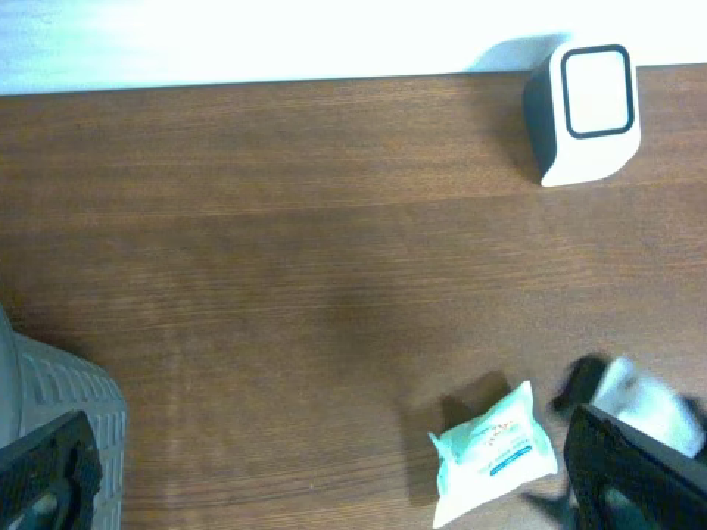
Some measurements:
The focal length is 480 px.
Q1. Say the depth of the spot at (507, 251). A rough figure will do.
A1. 50 cm.

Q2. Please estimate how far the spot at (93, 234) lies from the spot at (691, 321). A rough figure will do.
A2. 62 cm.

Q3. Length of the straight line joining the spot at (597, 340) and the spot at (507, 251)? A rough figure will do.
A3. 13 cm.

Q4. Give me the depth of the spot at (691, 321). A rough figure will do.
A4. 51 cm.

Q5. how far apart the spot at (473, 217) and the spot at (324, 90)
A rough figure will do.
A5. 21 cm.

